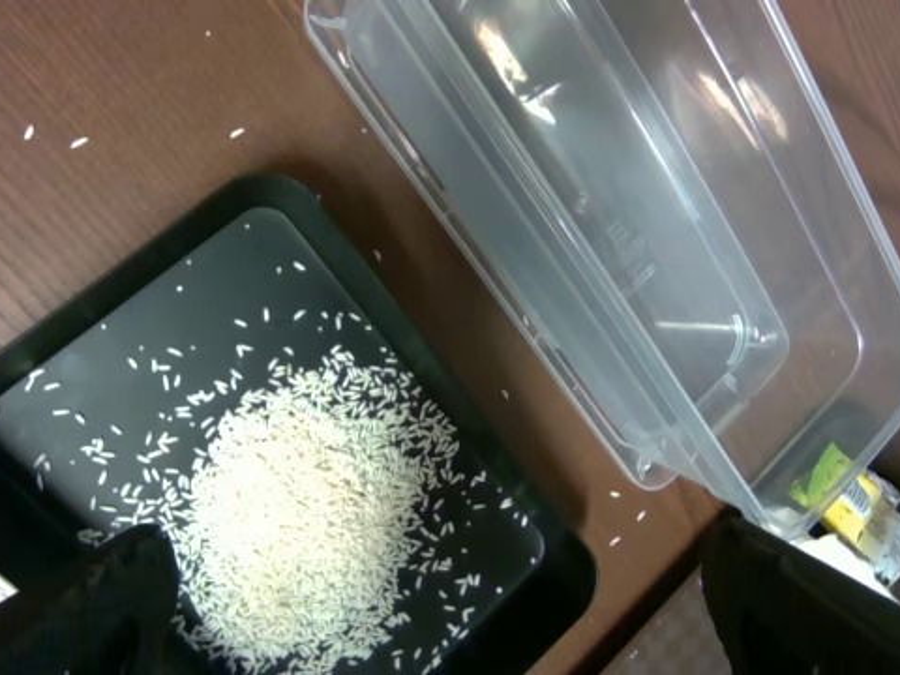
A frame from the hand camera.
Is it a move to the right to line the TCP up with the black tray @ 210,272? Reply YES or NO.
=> NO
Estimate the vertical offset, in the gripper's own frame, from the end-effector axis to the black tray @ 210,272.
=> 2.4 centimeters down
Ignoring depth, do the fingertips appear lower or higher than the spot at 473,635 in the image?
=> higher
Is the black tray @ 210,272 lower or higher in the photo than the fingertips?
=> higher
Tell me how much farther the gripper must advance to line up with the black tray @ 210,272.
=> 19.5 centimeters
